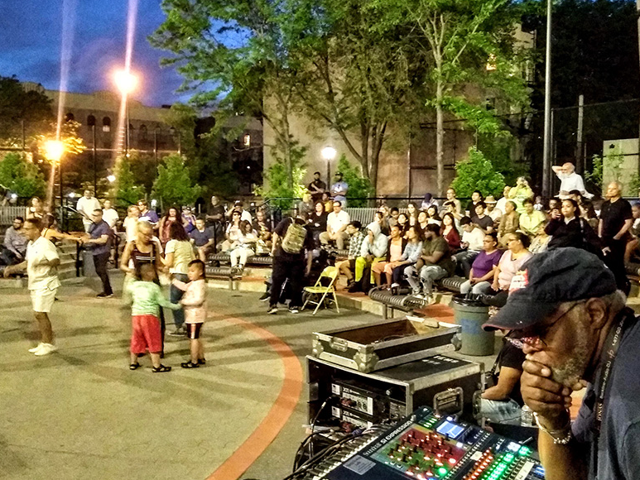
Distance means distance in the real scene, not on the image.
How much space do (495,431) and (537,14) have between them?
74.0ft

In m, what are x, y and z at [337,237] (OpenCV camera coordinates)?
(0.40, -0.05, 15.03)

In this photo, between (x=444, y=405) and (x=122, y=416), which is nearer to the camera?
(x=444, y=405)

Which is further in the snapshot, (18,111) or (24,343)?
(18,111)

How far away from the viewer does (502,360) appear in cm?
482

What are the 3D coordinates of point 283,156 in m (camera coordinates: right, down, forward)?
(-1.64, -3.74, 28.79)

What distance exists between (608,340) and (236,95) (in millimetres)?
26256

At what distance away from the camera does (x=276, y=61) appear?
2620cm

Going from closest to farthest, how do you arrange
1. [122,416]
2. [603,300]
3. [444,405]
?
[603,300] → [444,405] → [122,416]

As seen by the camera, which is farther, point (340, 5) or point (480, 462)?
point (340, 5)

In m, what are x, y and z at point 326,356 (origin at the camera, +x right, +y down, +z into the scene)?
(0.04, 0.68, 3.77)

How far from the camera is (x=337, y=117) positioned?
88.2 ft

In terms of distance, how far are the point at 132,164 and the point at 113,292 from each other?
20.9 m

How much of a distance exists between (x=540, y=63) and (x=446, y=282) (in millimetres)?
20972

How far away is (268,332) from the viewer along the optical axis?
975 cm

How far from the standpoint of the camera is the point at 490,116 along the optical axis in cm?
2155

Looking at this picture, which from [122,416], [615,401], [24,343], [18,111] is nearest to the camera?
[615,401]

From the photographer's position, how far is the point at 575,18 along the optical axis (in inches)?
1353

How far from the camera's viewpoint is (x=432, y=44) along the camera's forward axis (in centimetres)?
2264

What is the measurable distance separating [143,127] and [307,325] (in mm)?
40763

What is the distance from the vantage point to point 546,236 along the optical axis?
9.11m

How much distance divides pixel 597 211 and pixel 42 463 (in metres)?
12.8

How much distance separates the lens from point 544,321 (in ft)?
5.62
